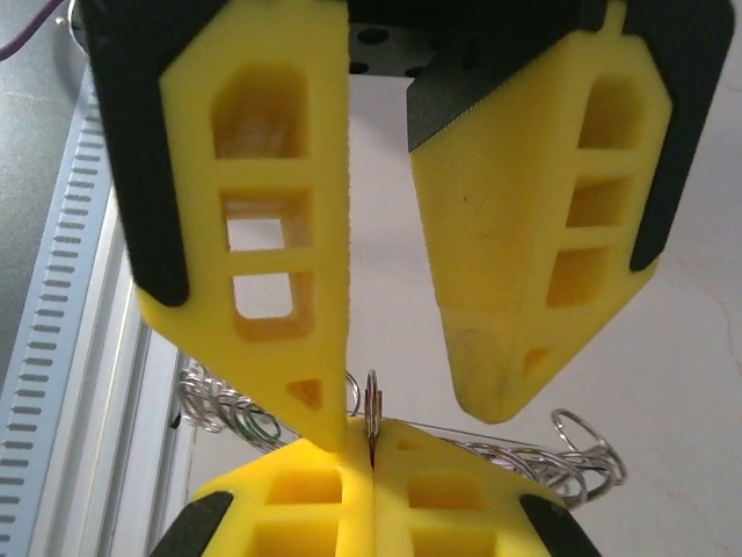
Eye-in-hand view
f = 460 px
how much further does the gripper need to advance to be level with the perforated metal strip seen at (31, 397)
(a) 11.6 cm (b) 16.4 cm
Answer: (b)
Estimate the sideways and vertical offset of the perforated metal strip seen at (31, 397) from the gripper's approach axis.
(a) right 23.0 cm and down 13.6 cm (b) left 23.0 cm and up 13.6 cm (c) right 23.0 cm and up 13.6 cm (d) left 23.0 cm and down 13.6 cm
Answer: (d)
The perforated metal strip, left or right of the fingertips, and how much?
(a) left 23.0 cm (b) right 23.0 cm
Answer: (a)
